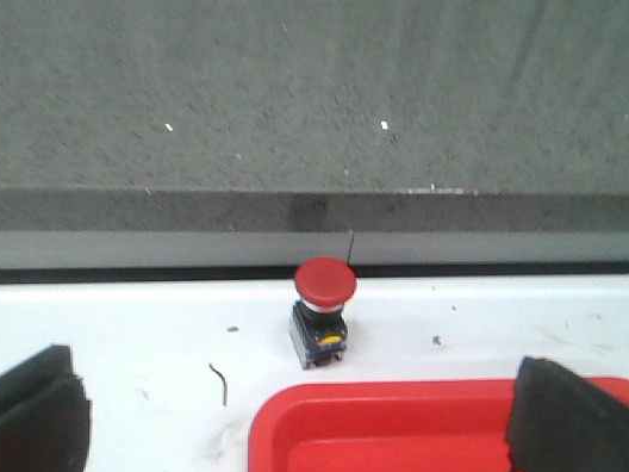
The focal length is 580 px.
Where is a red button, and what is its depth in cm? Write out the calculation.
Location: (325, 280)
Opposite edges: (296, 282), (355, 282)
Span in the image = 355 - 296 = 59 px
Actual span ≈ 3.6 cm
Distance = focal length × actual span / span in the image = 580 × 3.6 / 59 = 35.4 cm
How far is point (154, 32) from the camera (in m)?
0.526
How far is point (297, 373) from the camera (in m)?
0.396
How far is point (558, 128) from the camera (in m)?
0.458
